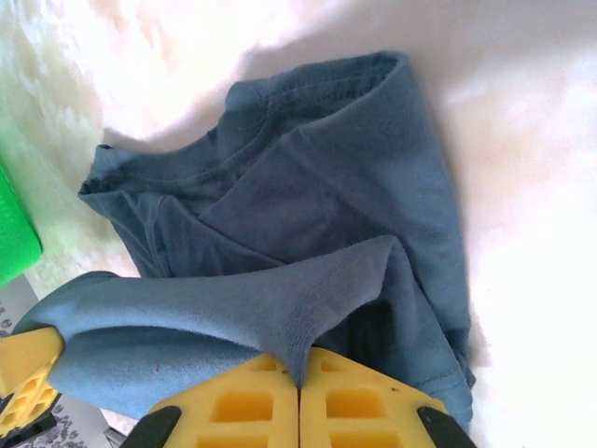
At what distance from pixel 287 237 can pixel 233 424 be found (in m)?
0.128

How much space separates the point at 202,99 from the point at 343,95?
0.289 feet

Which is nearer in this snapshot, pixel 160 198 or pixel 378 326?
pixel 378 326

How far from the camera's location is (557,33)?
105 millimetres

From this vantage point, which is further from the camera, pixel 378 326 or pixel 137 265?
pixel 137 265

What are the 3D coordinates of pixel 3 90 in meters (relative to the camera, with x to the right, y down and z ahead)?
(-0.274, -0.128, 0.337)

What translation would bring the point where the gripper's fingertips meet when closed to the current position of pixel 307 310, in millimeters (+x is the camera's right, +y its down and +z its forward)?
(2, -14, 1)

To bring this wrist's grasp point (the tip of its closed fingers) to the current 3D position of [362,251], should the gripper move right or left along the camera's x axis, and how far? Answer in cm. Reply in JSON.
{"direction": "right", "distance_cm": 2.2}

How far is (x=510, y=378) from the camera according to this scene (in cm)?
15.9

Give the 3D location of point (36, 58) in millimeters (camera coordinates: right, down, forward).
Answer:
(-201, -130, 279)

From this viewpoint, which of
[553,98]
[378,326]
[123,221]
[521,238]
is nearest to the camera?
[553,98]

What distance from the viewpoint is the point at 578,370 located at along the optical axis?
0.461 ft

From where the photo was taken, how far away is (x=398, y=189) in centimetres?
14.2

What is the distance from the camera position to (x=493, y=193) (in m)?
0.132

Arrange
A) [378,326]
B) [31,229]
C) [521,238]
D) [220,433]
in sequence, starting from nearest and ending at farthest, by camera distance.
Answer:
[220,433] → [521,238] → [378,326] → [31,229]

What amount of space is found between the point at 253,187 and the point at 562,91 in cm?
12.8

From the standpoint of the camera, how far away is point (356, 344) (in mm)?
162

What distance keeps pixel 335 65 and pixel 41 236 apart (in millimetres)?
452

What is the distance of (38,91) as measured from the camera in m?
0.300

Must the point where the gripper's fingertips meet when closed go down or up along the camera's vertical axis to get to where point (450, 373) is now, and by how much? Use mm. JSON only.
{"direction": "down", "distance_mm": 26}

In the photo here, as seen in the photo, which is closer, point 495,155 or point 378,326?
point 495,155

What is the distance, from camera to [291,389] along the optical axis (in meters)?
0.070

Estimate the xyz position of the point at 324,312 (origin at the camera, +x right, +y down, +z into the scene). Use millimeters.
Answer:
(7, 22, 95)

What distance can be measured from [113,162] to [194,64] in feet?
0.364

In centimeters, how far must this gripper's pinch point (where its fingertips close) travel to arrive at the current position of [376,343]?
7.3

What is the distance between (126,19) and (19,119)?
216 millimetres

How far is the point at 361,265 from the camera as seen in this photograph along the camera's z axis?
0.121 m
